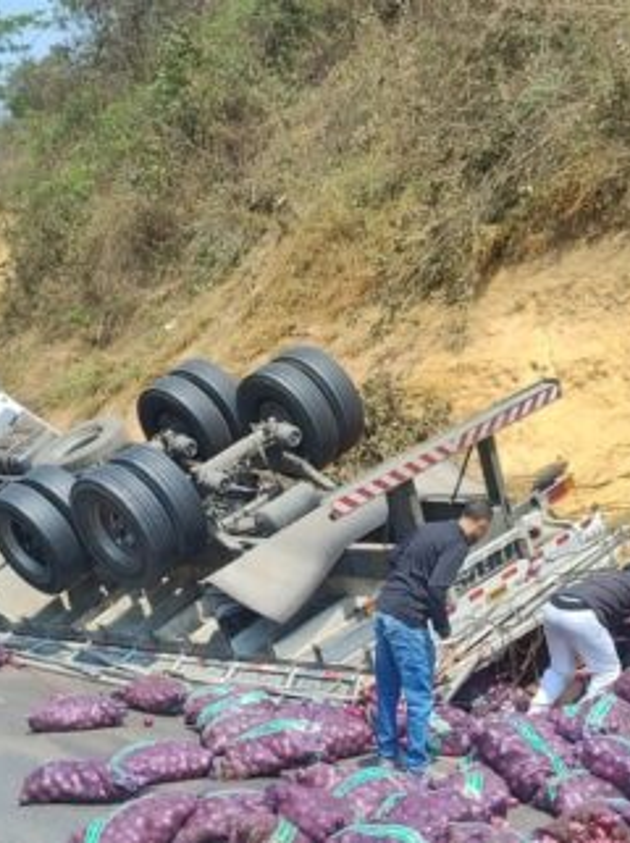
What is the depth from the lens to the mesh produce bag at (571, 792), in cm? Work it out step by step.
Edge pixels: (532, 804), (607, 782)
Physical size parallel to the image plane ≈ 34.5 cm
Apparent size = √((607 - 532)² + (804 - 782)²) = 78 px
Focal length ≈ 1430 px
Depth = focal length · physical size / apparent size = 1430 · 34.5 / 78 = 632.5 cm
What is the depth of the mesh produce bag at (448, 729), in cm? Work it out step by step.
Edge pixels: (450, 708), (450, 756)
Physical size parallel to the image plane ≈ 25.3 cm
Apparent size = 756 - 708 = 48 px
Depth = focal length · physical size / apparent size = 1430 · 25.3 / 48 = 753.7 cm
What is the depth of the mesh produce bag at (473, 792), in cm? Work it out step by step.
Edge pixels: (433, 788), (508, 788)
Physical size parallel to the image plane ≈ 33.3 cm
Apparent size = 508 - 433 = 75 px
Depth = focal length · physical size / apparent size = 1430 · 33.3 / 75 = 634.9 cm
